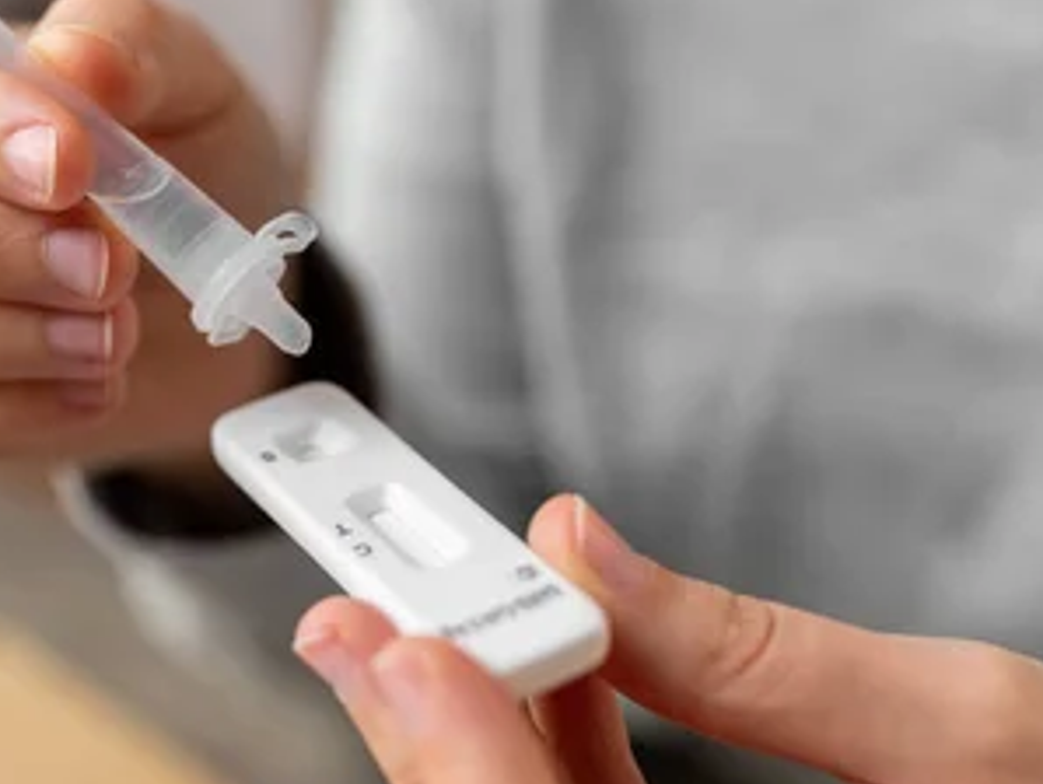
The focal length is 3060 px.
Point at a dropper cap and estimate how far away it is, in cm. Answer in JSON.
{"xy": [257, 288], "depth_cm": 41.3}
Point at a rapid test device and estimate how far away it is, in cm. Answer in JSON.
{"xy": [407, 537], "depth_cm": 38.1}
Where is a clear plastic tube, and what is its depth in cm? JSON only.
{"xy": [169, 211], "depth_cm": 41.9}
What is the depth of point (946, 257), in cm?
53.2
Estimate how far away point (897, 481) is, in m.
0.530
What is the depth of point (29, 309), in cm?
44.6
